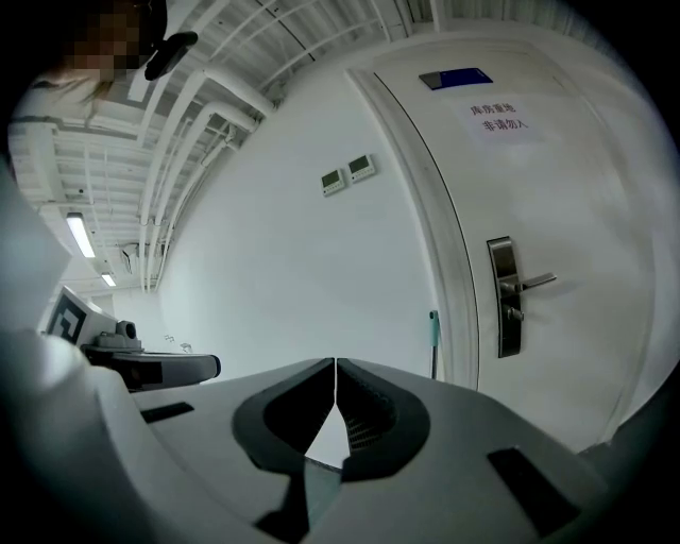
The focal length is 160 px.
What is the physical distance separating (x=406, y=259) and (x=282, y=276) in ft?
1.62

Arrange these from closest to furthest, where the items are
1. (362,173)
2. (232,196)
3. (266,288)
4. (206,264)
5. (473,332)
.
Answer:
(473,332) < (362,173) < (266,288) < (232,196) < (206,264)

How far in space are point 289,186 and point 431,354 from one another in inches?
32.62

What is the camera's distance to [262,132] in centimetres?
74.2

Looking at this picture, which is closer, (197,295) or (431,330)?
(431,330)

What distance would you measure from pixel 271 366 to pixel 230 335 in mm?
411

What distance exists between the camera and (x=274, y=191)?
0.68 m

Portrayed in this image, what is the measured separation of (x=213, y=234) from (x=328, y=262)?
98.5 centimetres

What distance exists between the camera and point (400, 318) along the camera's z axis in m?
0.47

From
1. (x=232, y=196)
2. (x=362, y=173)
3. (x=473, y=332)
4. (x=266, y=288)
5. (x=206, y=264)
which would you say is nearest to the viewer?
(x=473, y=332)

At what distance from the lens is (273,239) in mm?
684

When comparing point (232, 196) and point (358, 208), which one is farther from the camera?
point (232, 196)

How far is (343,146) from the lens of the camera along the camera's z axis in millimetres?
526

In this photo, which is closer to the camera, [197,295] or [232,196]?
[232,196]

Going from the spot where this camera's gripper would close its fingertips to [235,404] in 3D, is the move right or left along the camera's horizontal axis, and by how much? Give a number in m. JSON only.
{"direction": "left", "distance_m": 0.028}

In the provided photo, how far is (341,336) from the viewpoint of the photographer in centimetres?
54.9

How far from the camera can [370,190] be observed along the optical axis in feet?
1.62

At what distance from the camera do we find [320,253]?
0.58m

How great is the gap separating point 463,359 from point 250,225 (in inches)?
41.28

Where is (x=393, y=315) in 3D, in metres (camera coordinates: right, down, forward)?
(0.165, 0.131, 0.474)

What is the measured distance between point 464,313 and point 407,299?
0.17 metres

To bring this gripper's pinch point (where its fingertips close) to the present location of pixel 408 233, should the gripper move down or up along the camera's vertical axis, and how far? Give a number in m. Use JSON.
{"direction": "up", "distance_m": 0.171}

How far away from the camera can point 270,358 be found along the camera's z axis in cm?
72.7

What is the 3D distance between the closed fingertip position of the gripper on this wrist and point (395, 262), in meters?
0.41

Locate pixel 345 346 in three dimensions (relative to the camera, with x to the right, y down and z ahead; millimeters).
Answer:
(20, 265, 543)

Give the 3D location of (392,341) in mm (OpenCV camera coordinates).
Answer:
(166, 219, 473)

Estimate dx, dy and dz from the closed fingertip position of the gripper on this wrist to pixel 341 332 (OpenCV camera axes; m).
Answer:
(0.012, 0.157, 0.443)
